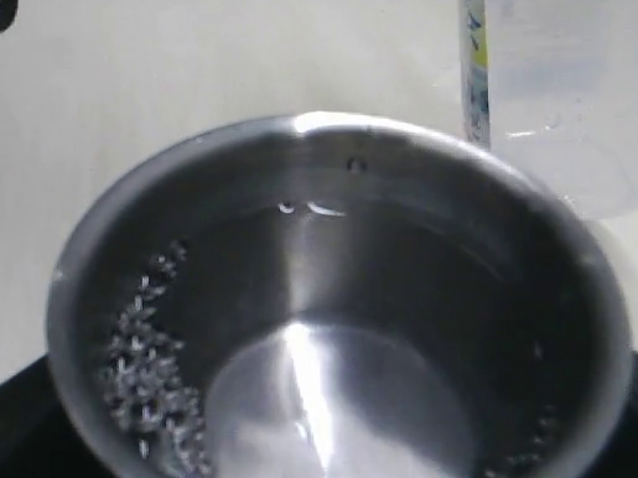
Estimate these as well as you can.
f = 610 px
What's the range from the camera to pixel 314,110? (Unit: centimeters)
33 centimeters
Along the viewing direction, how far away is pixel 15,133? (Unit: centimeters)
30 centimeters
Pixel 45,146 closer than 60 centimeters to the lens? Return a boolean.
true
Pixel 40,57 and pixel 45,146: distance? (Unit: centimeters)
10 centimeters
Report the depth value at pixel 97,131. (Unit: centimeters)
31 centimeters
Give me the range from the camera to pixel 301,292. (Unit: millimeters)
128 millimeters
